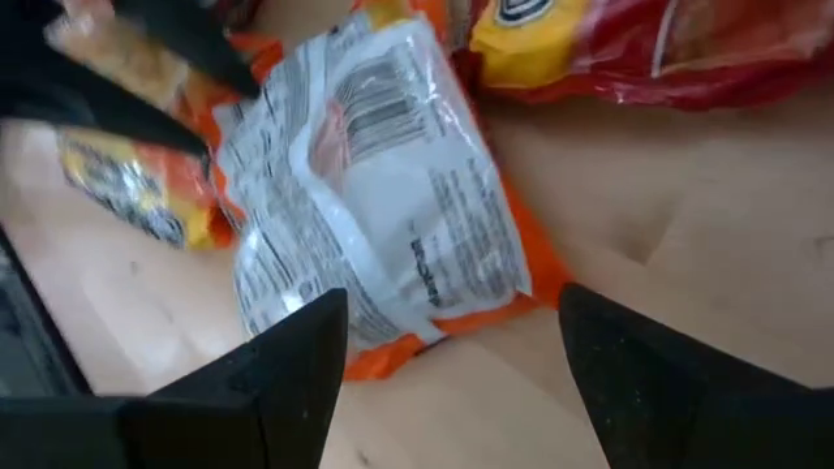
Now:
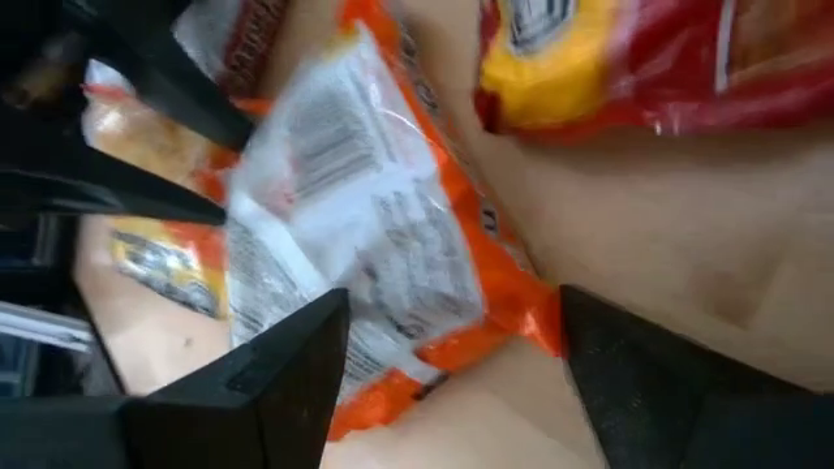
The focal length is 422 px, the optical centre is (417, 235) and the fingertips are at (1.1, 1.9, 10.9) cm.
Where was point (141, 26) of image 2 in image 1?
out of view
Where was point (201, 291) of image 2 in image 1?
[166, 219]
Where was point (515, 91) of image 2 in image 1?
[497, 57]
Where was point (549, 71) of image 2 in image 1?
[527, 44]
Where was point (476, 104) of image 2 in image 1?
[459, 61]
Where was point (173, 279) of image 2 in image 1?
[137, 202]
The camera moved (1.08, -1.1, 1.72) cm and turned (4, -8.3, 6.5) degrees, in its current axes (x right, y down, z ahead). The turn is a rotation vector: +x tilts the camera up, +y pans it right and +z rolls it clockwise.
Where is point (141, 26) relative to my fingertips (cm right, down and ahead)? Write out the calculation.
Match in image 1: out of view, so can't triangulate
Depth ≈ 16.2 cm
Right of the camera ≈ -10.8 cm
Down from the camera ≈ -8.1 cm
From the fingertips = (right, down, depth) - fingertips = (-10.8, -8.1, 16.2) - (1.1, 1.9, 10.9) = (-11.9, -10.0, 5.3) cm
Between the fingers? no
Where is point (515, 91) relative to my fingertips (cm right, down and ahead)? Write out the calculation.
Match in image 1: (497, 57)
Lens distortion: small
Corrected for the turn = (497, 57) rotated by (-4, 8.3, -6.5) degrees = (540, 74)
Shift in x = 540 - 515 = 25 px
Pixels from centre = 540 - 417 = 123 px
Depth = (focal length · move right - pixels from centre · move ahead) / shift = (422 · 1.08 - 123 · 1.72) / 25 = (455.76 - 211.56) / 25 = 244.2 / 25 = 9.8 cm
Right of the camera = (x - centre x) · depth / focal length = (515 - 417) · 9.8 / 422 = 2.3 cm
Down from the camera = (y - centre y) · depth / focal length = (91 - 235) · 9.8 / 422 = -3.3 cm
From the fingertips = (right, down, depth) - fingertips = (2.3, -3.3, 9.8) - (1.1, 1.9, 10.9) = (1.2, -5.2, -1.1) cm
Between the fingers? no
